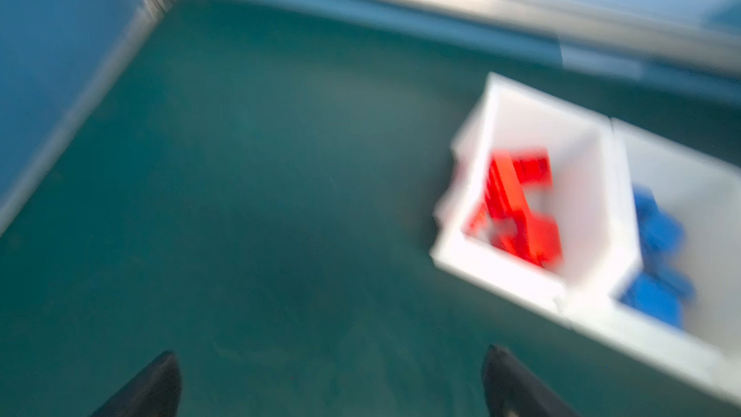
**Question:** is the blue lego located at 647,297 left of the jaws
Answer yes or no.
**Answer:** No

**Question:** Let me know the depth of the blue lego located at 647,297. [m] Number only.
**Answer:** 0.249

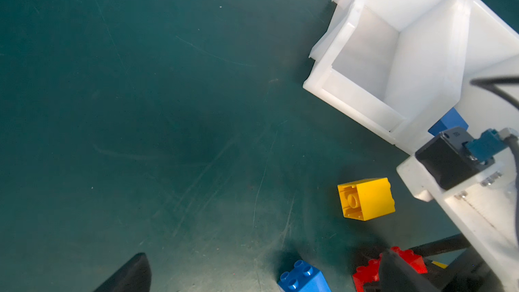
**Question:** is the yellow lego located at 367,201 left of the jaws
Answer yes or no.
**Answer:** No

**Question:** Let me know the depth of the blue brick located at 303,284. [m] Number only.
**Answer:** 0.184

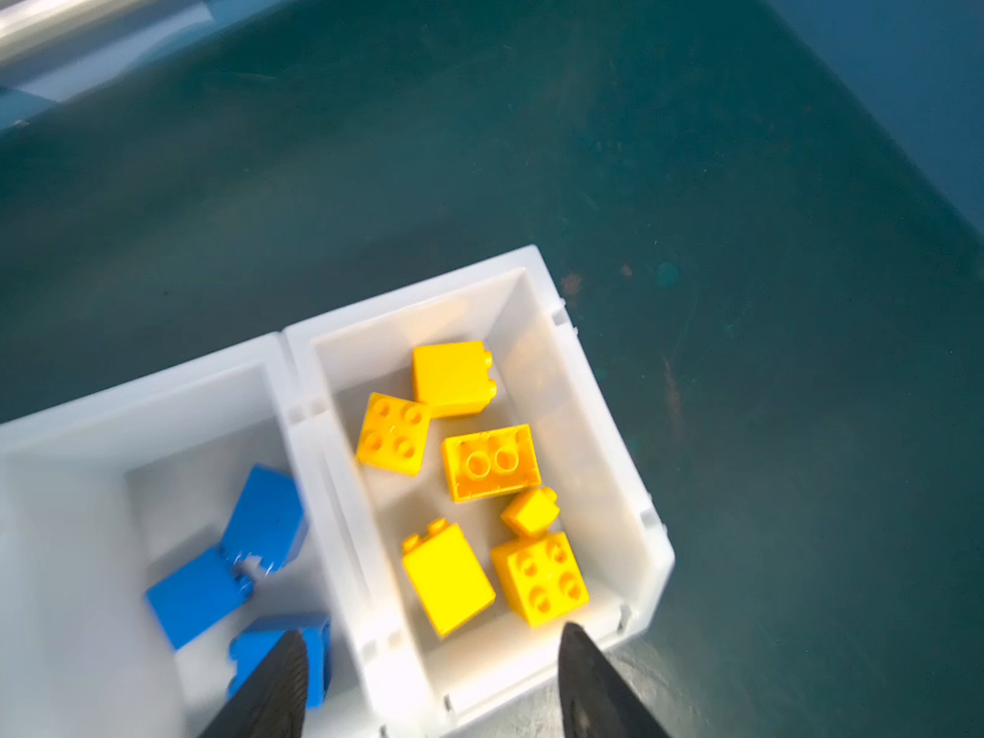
**Question:** is the blue lego located at 202,593 left of the jaws
Answer yes or no.
**Answer:** Yes

**Question:** Let me know the depth of the blue lego located at 202,593. [m] Number only.
**Answer:** 0.199

